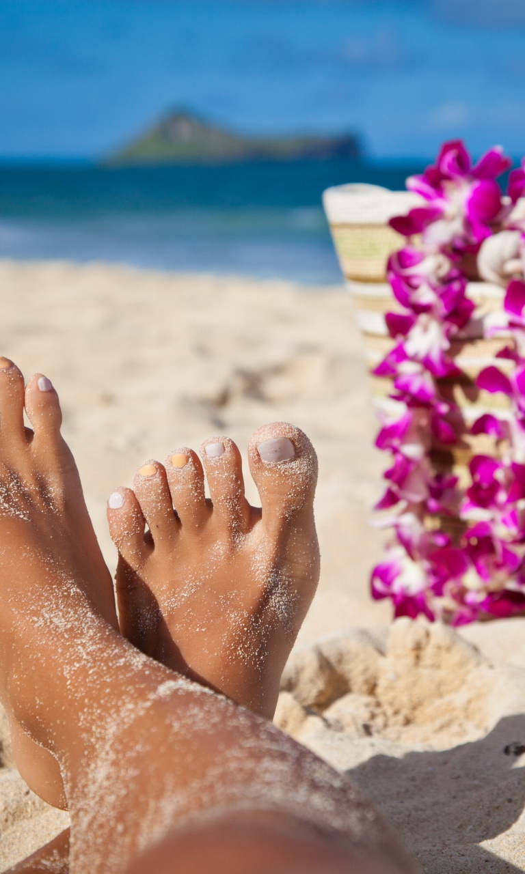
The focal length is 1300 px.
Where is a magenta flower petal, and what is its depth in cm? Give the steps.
Location: (415, 220)
Opposite edges: (393, 228), (442, 209)
Span in the image = sqrt((442 - 393)^2 + (228 - 209)^2) = 53 px
Physical span ≈ 2.9 cm
Distance = focal length * physical span / span in the image = 1300 * 2.9 / 53 = 71.1 cm
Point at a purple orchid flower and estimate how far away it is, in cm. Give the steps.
Location: (456, 197)
Opposite edges: (422, 240), (500, 147)
Span in the image = sqrt((500 - 422)^2 + (240 - 147)^2) = 121 px
Physical span ≈ 6.6 cm
Distance = focal length * physical span / span in the image = 1300 * 6.6 / 121 = 70.9 cm
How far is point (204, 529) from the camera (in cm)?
64.2
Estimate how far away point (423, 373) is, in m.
0.74
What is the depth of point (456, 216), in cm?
71.1
